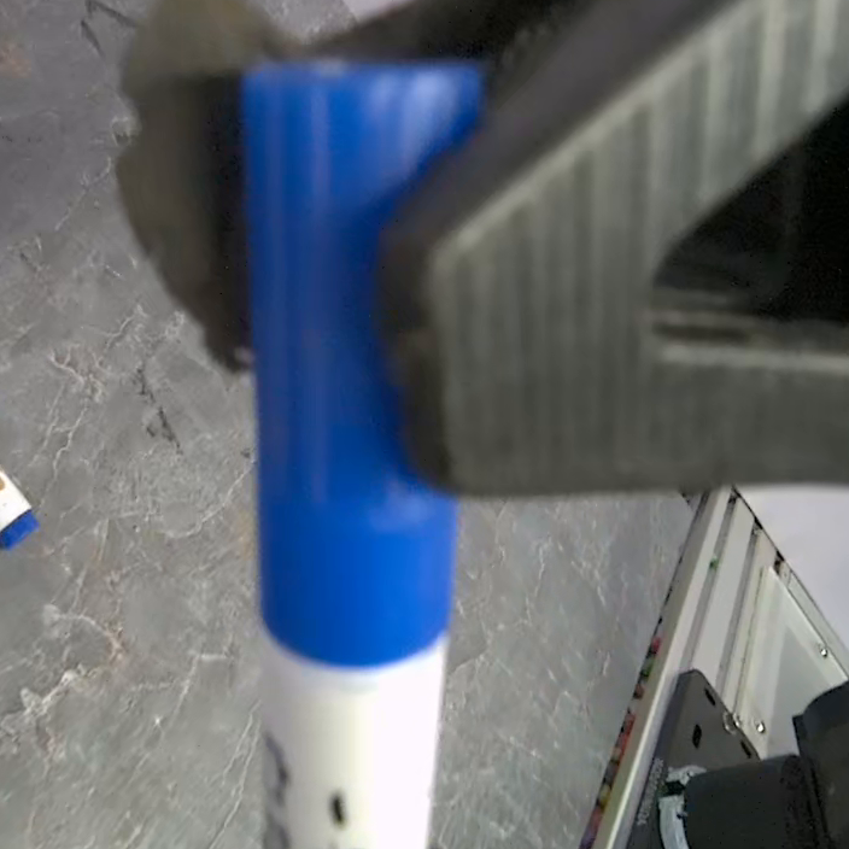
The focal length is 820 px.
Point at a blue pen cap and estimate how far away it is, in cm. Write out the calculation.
Pixel: (345, 130)
Endpoints: (356, 666), (361, 65)
Apparent size = sqrt((361 - 356)^2 + (666 - 65)^2) = 601 px
Actual size ≈ 3.5 cm
Depth = focal length * actual size / apparent size = 820 * 3.5 / 601 = 4.8 cm
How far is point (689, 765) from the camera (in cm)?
42.6
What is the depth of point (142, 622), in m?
0.27
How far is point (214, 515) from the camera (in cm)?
30.5
